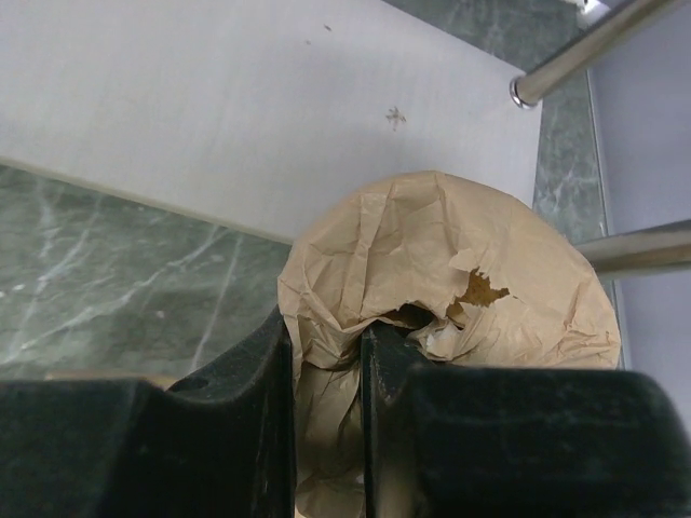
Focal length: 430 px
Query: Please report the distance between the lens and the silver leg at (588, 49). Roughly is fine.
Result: It's about 11in away.
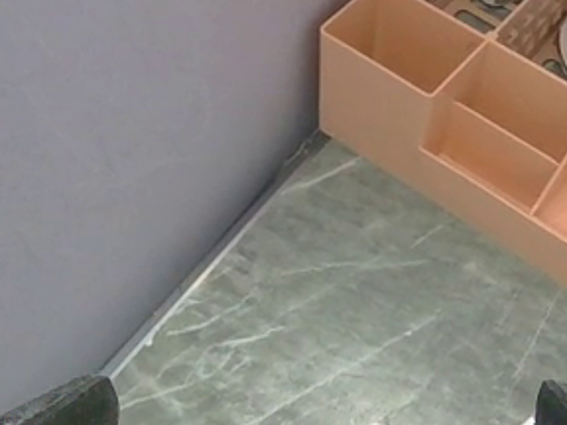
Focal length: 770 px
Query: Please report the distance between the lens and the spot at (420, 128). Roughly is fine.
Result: It's about 19in away.
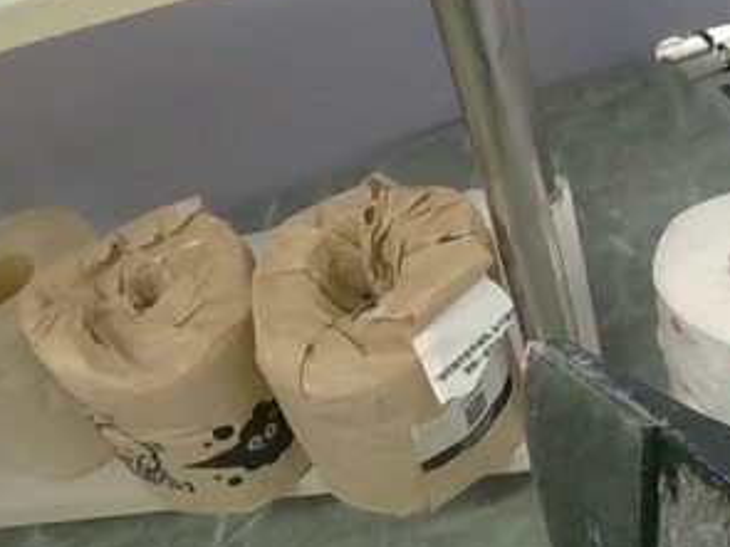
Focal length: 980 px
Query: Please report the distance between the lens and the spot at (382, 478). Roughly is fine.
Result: It's about 17in away.
